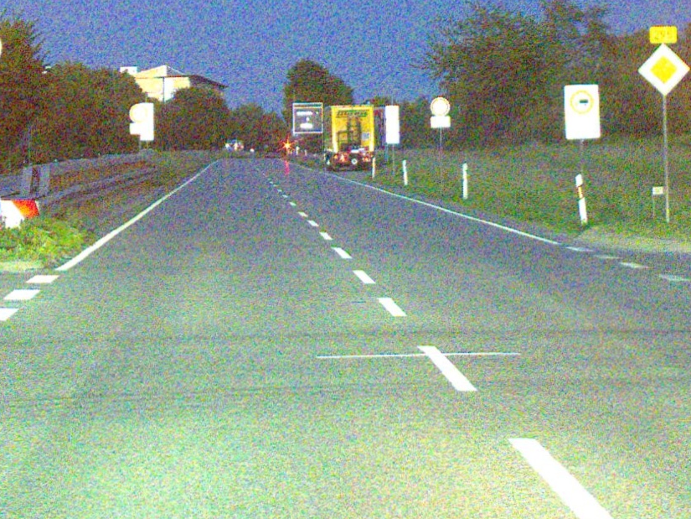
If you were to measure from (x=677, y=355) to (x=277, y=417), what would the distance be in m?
5.55

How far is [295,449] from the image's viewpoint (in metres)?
14.4

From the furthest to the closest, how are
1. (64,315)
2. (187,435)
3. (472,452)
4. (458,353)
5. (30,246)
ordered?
(30,246), (64,315), (458,353), (187,435), (472,452)

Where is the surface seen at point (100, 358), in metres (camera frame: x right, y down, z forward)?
(-1.76, 0.71, 20.65)

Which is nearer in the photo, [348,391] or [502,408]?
[502,408]

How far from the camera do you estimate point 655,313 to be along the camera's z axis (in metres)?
26.4

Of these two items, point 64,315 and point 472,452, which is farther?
point 64,315

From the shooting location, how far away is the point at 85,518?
1177 cm

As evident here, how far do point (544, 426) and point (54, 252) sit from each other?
1909cm

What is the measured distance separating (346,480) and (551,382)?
570 centimetres

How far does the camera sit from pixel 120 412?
16.4 meters

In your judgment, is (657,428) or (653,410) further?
(653,410)

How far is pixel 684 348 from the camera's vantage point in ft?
72.0

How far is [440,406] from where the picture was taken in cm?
1690

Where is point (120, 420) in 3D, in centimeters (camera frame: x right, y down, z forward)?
(-127, 90, 1614)

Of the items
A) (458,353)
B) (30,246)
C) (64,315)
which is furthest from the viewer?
(30,246)

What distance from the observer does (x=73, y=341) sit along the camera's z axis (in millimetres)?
22546

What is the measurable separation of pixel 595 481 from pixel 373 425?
9.18 ft

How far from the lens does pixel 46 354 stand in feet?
68.3

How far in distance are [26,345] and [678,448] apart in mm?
8051

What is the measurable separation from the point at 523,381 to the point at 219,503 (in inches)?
261

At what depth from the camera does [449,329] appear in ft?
78.1

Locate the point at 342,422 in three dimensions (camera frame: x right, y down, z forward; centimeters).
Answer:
(-1, 89, 1572)
